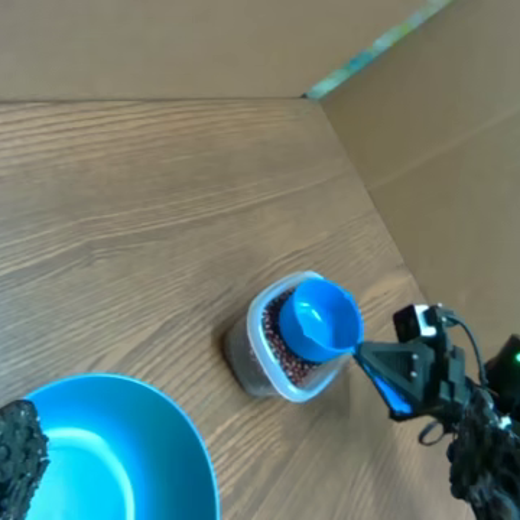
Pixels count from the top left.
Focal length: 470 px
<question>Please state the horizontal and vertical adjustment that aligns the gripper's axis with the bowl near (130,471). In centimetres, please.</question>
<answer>left: 9.4, down: 21.9</answer>
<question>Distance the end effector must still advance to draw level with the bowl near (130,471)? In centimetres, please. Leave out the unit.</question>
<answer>17.0</answer>
